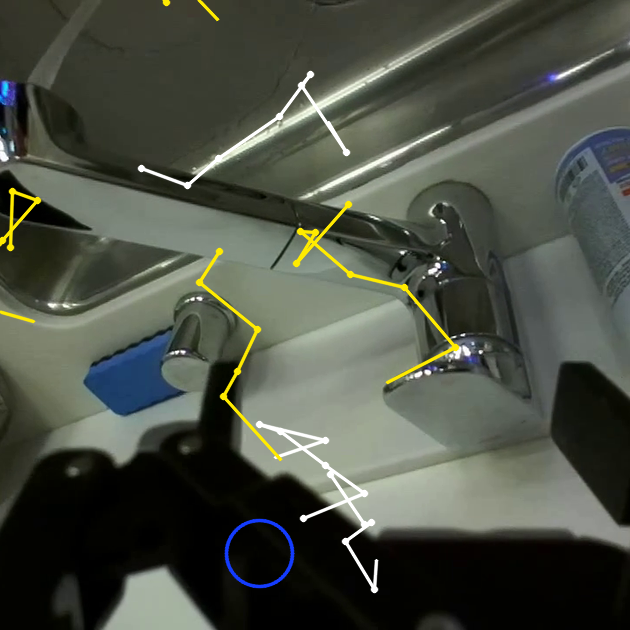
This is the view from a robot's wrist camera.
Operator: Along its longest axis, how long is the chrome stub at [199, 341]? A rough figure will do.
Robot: 3in
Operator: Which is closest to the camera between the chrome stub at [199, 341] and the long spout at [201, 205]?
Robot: the long spout
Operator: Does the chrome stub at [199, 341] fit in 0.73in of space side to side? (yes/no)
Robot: no
